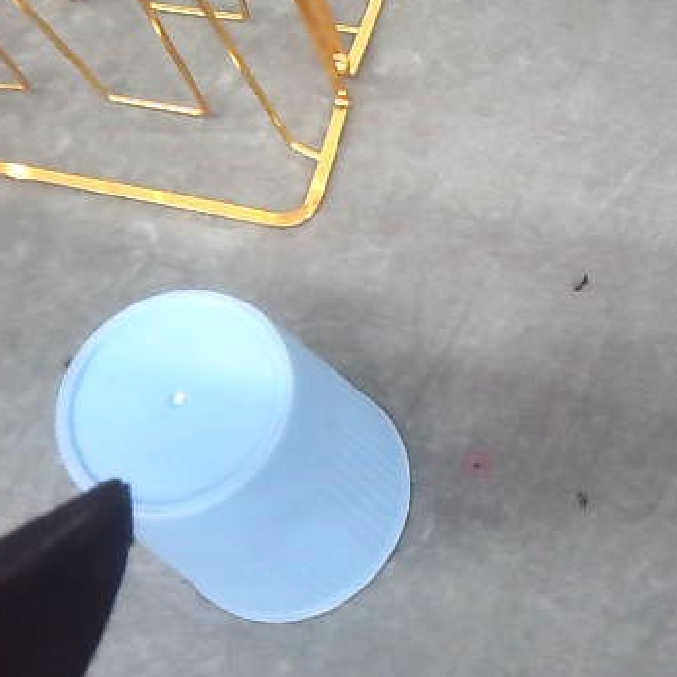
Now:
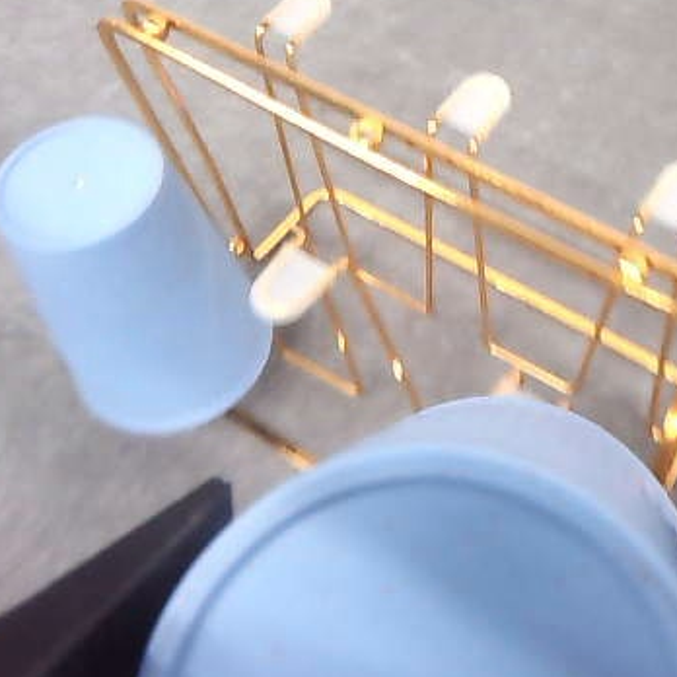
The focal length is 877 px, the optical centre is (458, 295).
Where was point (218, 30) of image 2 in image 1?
out of view
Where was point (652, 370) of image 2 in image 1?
out of view
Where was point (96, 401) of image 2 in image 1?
out of view
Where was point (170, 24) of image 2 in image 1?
out of view
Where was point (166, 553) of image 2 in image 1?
on the gripper
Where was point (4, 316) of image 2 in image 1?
out of view
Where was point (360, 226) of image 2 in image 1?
out of view
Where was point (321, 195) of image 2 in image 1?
out of view
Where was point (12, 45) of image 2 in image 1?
out of view
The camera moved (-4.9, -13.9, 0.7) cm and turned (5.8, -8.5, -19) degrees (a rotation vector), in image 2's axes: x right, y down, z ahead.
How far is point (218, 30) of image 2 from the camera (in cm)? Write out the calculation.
In image 1: out of view, so can't triangulate
Depth ≈ 53.9 cm
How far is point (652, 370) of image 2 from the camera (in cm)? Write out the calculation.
In image 1: out of view, so can't triangulate
Depth ≈ 40.2 cm
